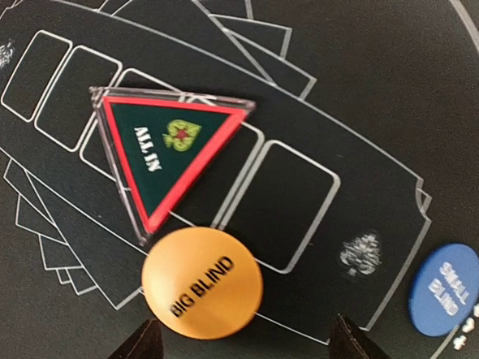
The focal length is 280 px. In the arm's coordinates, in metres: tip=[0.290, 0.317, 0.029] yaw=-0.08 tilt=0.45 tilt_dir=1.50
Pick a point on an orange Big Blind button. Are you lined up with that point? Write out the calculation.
Orange Big Blind button: at (203, 284)
Going straight down, the gripper lands at: (247, 319)
Gap right in the picture ≈ -0.017 m
Gap up in the picture ≈ 0.016 m
Picture right, in the arm's axes = (cos(yaw), sin(yaw)) = (cos(-0.08), sin(-0.08)) = (0.997, -0.080)
Picture up, in the arm's axes = (-sin(yaw), cos(yaw)) = (0.080, 0.997)
Move = gap right · picture right + gap up · picture up = -0.017 · (0.997, -0.080) + 0.016 · (0.080, 0.997) = (-0.016, 0.017) m
New position = tip + move = (0.290, 0.317) + (-0.016, 0.017) = (0.274, 0.334) m
Distance to move = √((-0.016)² + 0.017²) = 0.023 m
Lined up (within 0.02 m)? 0.023 ≥ 0.02, so no
